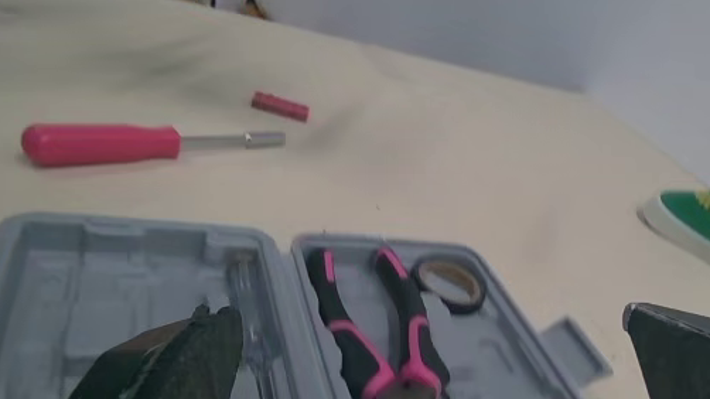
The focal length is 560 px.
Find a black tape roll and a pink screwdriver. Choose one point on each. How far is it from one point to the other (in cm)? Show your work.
Black tape roll: pixel (434, 273), depth ≈ 32.7 cm
Pink screwdriver: pixel (48, 143), depth ≈ 30.1 cm
Gap in the image plane ≈ 22.3 cm
Depth gap = 32.7 - 30.1 = 2.6 cm
Total distance = sqrt(gap in the image plane^2 + depth gap^2) = sqrt(22.3^2 + 2.6^2) = 22.5 cm
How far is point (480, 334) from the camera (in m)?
0.295
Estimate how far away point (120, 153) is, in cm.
32.9
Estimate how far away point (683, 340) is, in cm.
8.2
